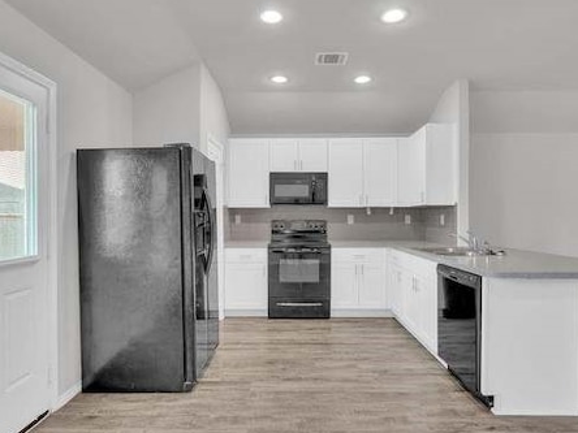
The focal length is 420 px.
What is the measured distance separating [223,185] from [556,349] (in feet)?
12.2

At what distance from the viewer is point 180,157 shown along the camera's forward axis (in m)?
2.83

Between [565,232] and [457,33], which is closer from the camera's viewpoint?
[457,33]

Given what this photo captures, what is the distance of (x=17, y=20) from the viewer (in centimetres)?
231

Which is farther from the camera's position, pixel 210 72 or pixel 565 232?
pixel 565 232

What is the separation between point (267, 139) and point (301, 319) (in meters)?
2.21

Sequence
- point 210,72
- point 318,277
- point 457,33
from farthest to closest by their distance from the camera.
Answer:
point 318,277, point 210,72, point 457,33

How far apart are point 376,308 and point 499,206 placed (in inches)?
83.1

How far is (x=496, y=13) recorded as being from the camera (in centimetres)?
295

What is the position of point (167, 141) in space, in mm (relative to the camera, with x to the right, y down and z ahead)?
(-1059, -656, 3662)

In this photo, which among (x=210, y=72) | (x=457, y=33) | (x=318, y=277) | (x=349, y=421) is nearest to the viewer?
(x=349, y=421)

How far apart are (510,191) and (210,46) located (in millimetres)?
4102

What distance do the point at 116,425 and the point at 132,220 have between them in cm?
125

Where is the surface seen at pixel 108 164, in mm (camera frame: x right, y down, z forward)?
(-1210, -349, 2828)

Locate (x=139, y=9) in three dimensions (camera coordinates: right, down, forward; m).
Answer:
(-0.96, -1.33, 2.71)

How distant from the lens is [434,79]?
423 centimetres

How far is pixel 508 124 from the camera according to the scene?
16.8ft

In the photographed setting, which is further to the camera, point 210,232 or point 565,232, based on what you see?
point 565,232

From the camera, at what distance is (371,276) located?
4897 millimetres

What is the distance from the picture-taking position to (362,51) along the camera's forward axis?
141 inches

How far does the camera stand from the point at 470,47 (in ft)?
11.5

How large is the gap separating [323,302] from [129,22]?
3400mm

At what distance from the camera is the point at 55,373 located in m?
2.60
